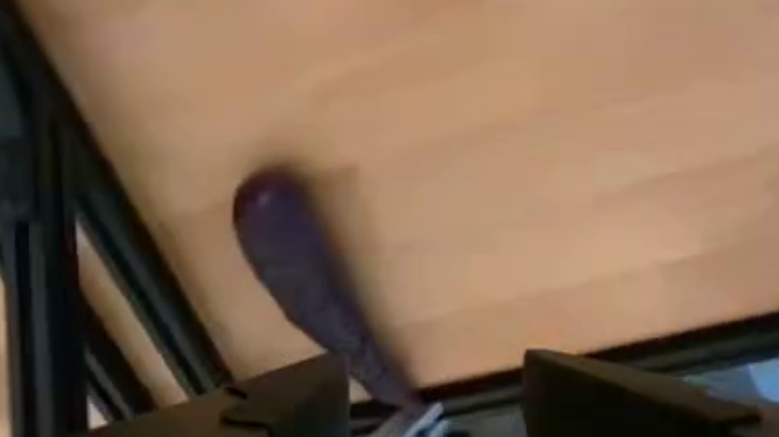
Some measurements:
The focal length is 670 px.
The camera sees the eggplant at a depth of 32.0 cm.
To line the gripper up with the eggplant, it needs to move 4.2 cm to the left.
